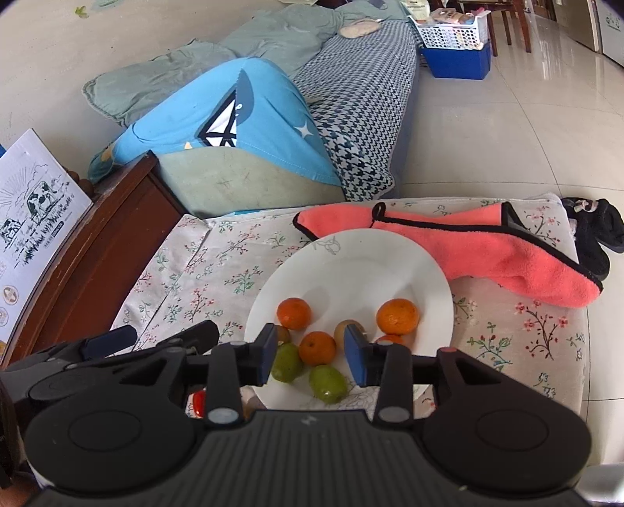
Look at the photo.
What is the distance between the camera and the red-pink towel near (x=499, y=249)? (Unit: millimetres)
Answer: 203 mm
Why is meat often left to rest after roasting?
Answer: Resting helps the meat hold on to its juices when it is cut.
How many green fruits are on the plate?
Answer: Two green fruits
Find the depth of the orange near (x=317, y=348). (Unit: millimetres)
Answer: 232 mm
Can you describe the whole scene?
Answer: A black gripper reaches toward a round white plate of orange, green and brownish fruit on a flower-patterned cloth. A coral-pink piece of fabric with black trim lies beside the plate. Behind it are a bed with patterned bedding and a shiny tiled floor.
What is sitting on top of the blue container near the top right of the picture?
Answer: It is a white plastic basket with some items in it.
